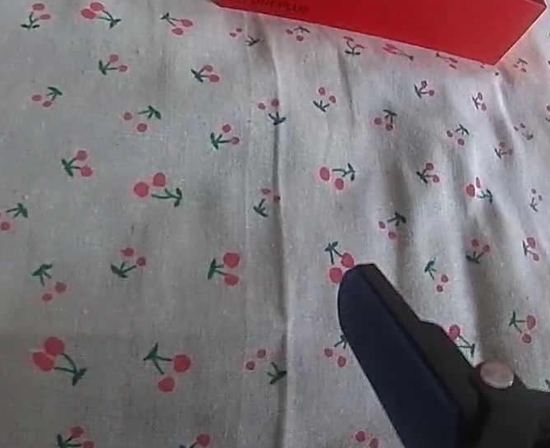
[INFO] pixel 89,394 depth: 0.15 meters
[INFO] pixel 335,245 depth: 0.20 meters
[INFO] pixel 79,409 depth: 0.15 meters
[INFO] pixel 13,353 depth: 0.15 meters
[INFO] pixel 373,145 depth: 0.23 meters
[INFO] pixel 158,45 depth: 0.21 meters
